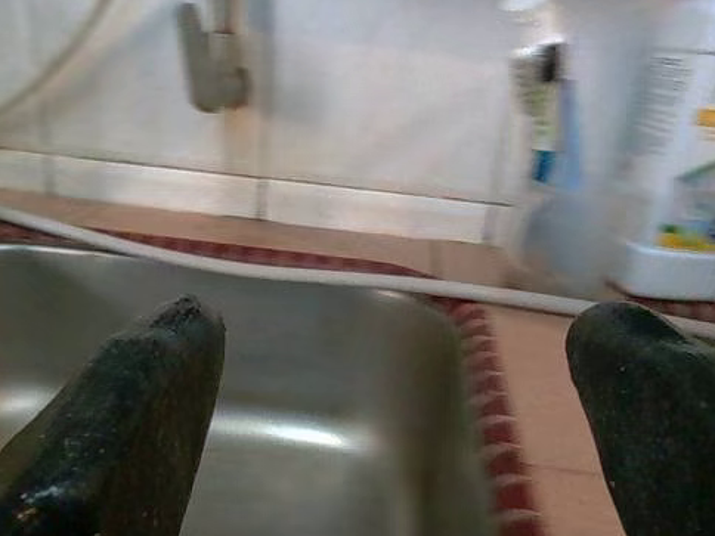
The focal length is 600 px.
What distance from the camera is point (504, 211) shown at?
1.630 ft

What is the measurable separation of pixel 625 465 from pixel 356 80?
424mm

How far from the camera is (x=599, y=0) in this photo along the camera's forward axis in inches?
16.99

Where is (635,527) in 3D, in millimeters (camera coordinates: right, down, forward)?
(39, 36, 81)

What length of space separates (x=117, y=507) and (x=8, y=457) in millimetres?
12

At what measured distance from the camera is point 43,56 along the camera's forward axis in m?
0.48

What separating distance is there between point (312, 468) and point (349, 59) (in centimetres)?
32.1

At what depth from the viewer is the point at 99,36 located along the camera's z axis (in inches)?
18.35

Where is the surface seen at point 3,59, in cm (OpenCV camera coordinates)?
(-29.1, -17.2, 47.9)

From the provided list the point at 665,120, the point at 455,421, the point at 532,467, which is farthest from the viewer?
the point at 665,120

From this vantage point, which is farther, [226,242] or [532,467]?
[226,242]

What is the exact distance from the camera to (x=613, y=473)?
0.09 m

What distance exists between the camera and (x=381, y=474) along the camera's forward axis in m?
0.44

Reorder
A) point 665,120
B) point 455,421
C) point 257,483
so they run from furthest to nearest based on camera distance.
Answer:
point 257,483 → point 665,120 → point 455,421

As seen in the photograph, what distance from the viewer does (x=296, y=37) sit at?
0.46 meters

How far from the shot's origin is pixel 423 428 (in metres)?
0.40

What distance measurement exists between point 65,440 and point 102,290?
0.42 meters

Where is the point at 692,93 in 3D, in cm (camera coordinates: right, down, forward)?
(21.1, -11.0, 37.8)

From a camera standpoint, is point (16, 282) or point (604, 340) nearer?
point (604, 340)

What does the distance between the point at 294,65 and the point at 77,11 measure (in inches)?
6.93

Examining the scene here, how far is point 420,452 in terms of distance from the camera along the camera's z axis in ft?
1.33

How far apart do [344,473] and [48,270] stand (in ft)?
0.91
